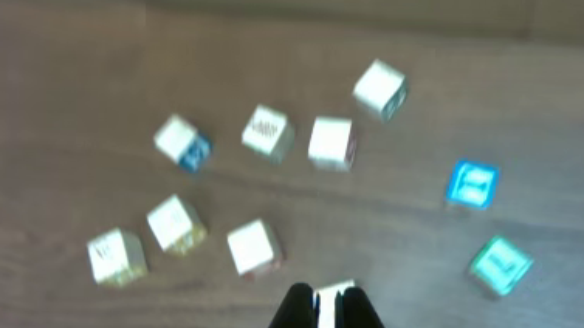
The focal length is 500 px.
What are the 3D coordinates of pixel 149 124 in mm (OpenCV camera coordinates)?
(-133, -38, 488)

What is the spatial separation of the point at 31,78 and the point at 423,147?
1.379ft

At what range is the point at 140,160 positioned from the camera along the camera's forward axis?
1.568ft

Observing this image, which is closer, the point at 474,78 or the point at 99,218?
the point at 474,78

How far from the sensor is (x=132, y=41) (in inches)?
20.91

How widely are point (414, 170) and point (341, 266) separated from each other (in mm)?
94

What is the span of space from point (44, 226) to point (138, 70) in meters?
0.170

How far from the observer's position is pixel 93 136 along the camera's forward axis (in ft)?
1.649

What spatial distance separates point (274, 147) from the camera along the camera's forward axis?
0.411 metres

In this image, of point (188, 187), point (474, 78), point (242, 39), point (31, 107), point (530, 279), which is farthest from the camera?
point (31, 107)

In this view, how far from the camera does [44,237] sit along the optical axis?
1.576 feet

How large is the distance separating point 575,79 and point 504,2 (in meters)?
0.085

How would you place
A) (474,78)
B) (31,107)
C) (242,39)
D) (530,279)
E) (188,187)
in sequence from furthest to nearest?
(31,107), (242,39), (188,187), (474,78), (530,279)

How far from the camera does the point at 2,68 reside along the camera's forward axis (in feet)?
1.884

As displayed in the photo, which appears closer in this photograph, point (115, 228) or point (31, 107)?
point (115, 228)

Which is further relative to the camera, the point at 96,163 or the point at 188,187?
the point at 96,163

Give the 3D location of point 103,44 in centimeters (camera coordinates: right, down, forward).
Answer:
(-19.8, -12.7, 54.2)

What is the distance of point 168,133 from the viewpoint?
0.441m

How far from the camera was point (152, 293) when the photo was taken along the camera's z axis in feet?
1.409

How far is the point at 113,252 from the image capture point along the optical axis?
418 mm

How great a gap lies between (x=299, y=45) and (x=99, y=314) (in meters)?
0.288

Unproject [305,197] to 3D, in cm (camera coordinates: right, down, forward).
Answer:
(1.3, 2.7, 41.6)

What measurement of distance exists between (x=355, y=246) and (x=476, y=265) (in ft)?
0.312
